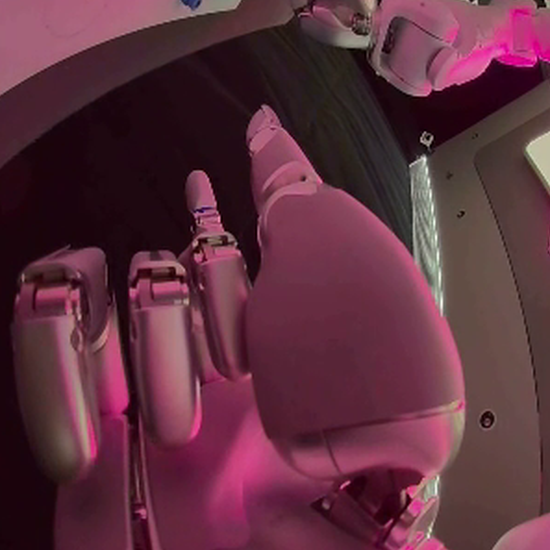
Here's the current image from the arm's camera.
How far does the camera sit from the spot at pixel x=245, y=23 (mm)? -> around 416 mm
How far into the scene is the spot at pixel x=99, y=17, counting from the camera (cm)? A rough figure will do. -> around 13 cm
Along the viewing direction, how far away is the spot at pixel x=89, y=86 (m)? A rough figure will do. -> around 0.20 m
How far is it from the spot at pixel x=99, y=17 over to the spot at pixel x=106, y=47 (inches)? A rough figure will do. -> around 2 in
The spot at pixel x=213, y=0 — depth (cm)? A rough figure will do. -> around 26 cm
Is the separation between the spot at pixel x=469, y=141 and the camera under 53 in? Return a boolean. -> false
